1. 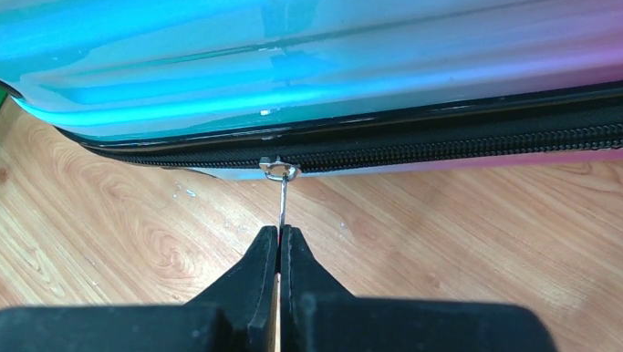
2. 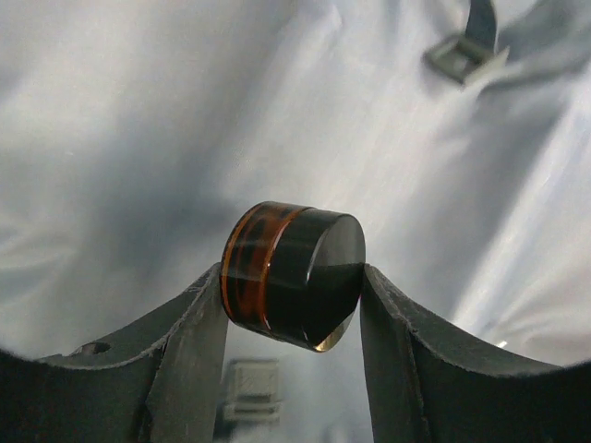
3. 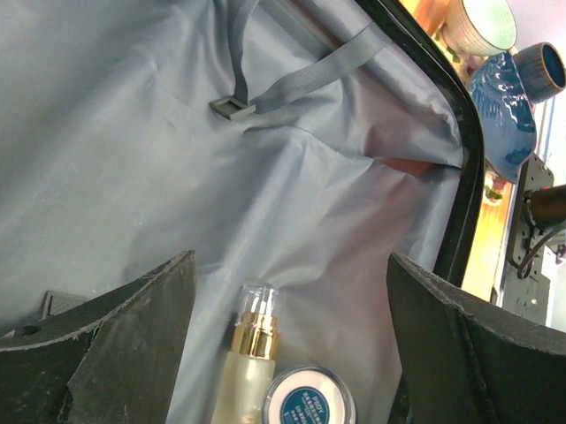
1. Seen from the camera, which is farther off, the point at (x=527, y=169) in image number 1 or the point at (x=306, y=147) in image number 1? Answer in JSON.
{"result": "point at (x=527, y=169) in image number 1"}
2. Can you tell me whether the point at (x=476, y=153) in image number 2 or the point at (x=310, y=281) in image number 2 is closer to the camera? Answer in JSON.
{"result": "point at (x=310, y=281) in image number 2"}
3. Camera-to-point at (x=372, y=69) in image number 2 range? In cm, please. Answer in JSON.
{"result_cm": 19.8}
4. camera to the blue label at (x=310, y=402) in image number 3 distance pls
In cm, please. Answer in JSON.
{"result_cm": 25.8}
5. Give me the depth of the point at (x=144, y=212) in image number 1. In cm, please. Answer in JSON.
{"result_cm": 29.2}
